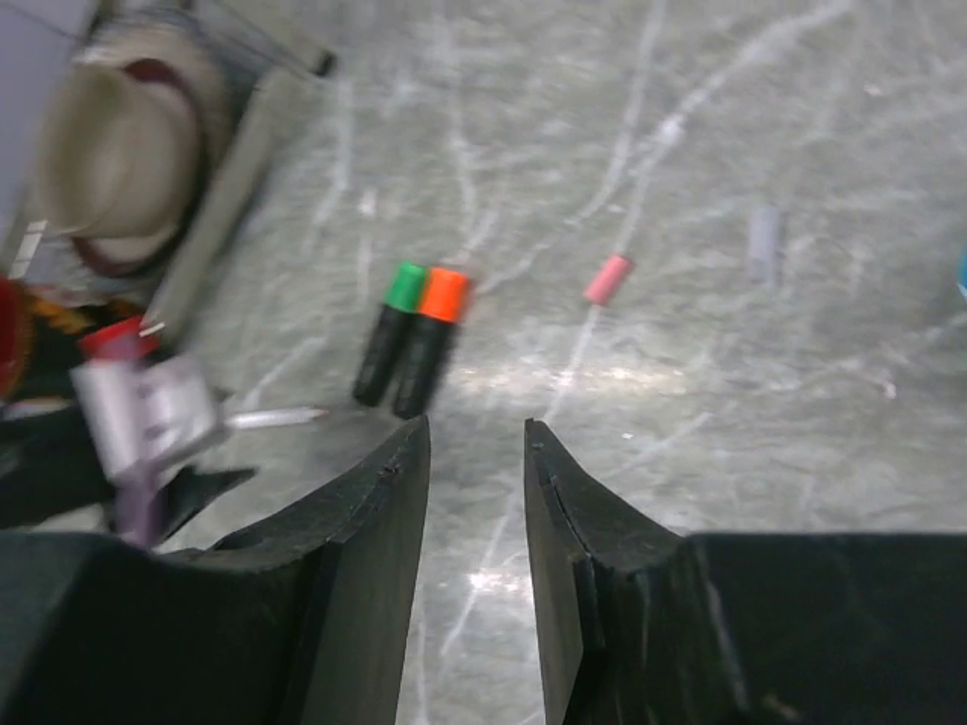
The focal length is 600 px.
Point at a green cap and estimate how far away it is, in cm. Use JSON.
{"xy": [404, 293], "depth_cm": 41.2}
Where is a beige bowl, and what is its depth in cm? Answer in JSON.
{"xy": [109, 135], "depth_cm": 53.7}
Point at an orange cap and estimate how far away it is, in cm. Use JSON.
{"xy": [447, 287], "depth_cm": 39.5}
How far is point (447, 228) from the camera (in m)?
0.42
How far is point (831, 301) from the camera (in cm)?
29.5
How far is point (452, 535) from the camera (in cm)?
38.5
